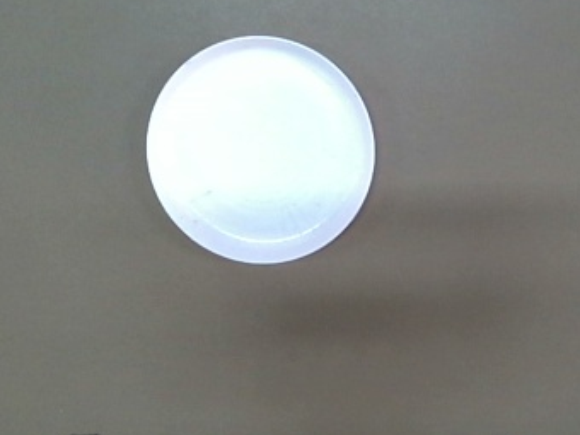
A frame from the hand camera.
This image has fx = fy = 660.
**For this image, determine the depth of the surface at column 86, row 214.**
58.2 cm

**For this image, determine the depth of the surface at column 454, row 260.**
56.0 cm

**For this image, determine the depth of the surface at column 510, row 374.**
57.6 cm

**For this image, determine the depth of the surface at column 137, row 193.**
57.4 cm

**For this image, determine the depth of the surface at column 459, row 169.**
54.5 cm

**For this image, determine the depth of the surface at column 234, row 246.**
56.6 cm

